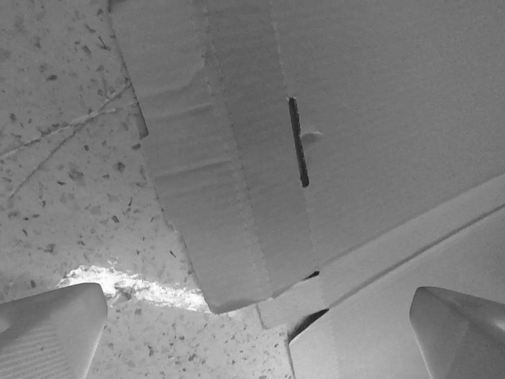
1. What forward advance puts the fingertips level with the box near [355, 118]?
About 0.08 m along the axis.
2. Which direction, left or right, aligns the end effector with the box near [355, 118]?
Right, judging by the image.
